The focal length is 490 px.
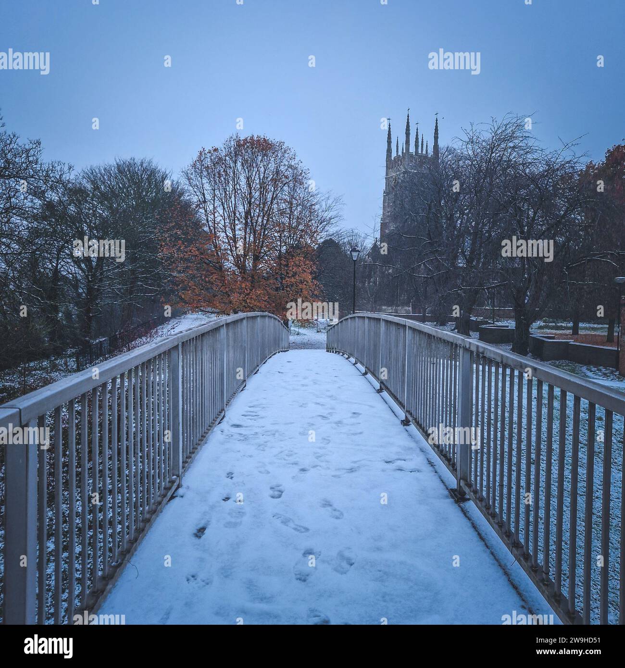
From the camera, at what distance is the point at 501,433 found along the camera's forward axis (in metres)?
2.73

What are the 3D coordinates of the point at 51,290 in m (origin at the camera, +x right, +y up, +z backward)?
(-9.15, 1.51, -17.03)

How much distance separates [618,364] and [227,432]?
61.1 feet

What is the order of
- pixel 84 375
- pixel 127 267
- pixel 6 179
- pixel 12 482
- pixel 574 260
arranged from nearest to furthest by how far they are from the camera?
pixel 12 482
pixel 84 375
pixel 6 179
pixel 574 260
pixel 127 267

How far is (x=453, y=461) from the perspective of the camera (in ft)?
11.9

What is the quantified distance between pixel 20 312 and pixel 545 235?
58.7ft

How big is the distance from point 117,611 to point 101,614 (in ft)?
0.24

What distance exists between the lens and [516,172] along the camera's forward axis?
705 inches

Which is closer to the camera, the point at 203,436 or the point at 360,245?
the point at 203,436

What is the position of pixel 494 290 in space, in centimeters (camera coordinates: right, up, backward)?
(738, 174, -1973)

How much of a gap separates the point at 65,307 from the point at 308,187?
14.2m

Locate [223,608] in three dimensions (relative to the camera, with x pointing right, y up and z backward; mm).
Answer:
(-399, -1229, -2180)

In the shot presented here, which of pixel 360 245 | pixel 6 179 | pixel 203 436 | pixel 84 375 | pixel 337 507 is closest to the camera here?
pixel 84 375

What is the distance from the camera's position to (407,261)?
23.3 meters

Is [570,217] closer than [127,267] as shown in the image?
Yes

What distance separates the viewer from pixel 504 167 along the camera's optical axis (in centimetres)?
1817

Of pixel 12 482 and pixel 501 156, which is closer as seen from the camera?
pixel 12 482

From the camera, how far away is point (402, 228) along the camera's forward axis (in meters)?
23.6

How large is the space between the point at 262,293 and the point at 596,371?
14.0 m

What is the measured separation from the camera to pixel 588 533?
1806mm

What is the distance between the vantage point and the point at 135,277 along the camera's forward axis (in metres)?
25.3

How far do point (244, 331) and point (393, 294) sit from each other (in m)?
19.9

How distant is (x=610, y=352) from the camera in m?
19.4
